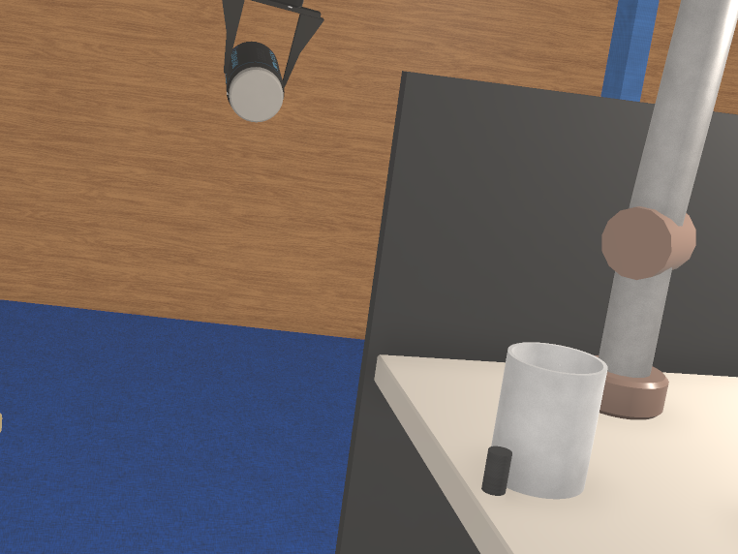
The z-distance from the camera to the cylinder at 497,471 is 28.4 inches.
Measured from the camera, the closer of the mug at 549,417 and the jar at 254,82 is the mug.
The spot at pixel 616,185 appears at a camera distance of 40.0 inches.
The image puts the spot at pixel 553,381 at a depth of 28.1 inches.
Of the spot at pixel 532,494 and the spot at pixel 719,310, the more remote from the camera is the spot at pixel 719,310.
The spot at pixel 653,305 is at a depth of 35.9 inches.
